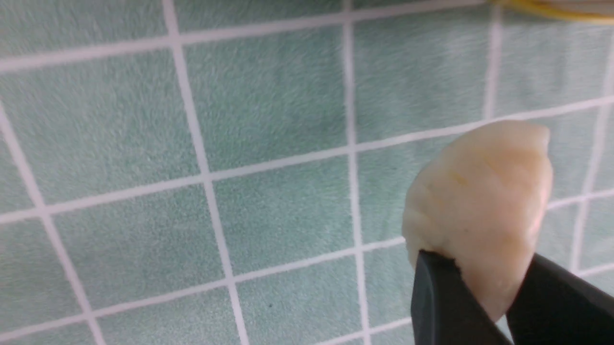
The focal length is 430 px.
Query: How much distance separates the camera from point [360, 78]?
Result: 138 mm
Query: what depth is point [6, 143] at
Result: 120 mm
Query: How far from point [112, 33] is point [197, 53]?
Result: 22 mm
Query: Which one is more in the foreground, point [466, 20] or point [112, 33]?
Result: point [112, 33]
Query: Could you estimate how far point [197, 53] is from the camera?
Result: 122 mm
